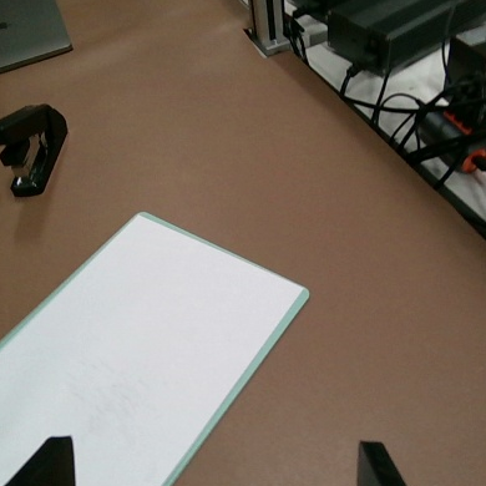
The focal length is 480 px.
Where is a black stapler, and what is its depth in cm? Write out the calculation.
Location: (31, 133)
Opposite edges: (14, 112), (49, 175)
Apparent size = sqrt((49 - 14)^2 + (175 - 112)^2) = 72 px
Real size: about 8.1 cm
Distance from the camera = focal length * real size / apparent size = 480 * 8.1 / 72 = 54.0 cm
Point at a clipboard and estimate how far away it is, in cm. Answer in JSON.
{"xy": [131, 360], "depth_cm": 42.1}
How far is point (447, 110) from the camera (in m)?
0.519
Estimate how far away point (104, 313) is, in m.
0.457
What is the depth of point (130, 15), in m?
0.863
